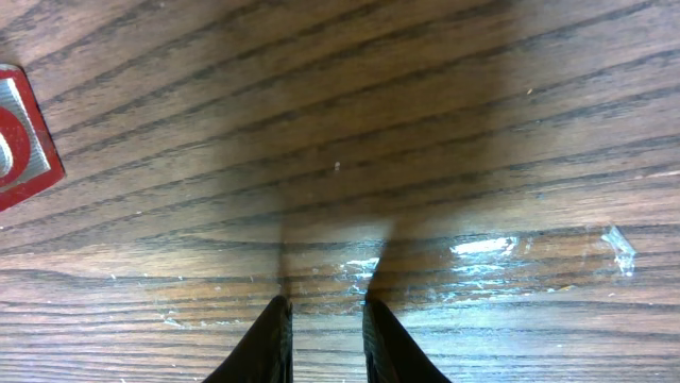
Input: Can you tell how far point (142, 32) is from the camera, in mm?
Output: 72 millimetres
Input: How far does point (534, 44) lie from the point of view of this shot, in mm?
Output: 61 millimetres
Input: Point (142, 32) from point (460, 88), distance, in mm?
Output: 66 millimetres
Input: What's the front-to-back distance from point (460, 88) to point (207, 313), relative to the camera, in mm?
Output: 43 millimetres
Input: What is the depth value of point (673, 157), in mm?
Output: 65 millimetres
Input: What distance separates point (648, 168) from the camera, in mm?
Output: 67 millimetres
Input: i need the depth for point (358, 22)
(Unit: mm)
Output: 64 millimetres
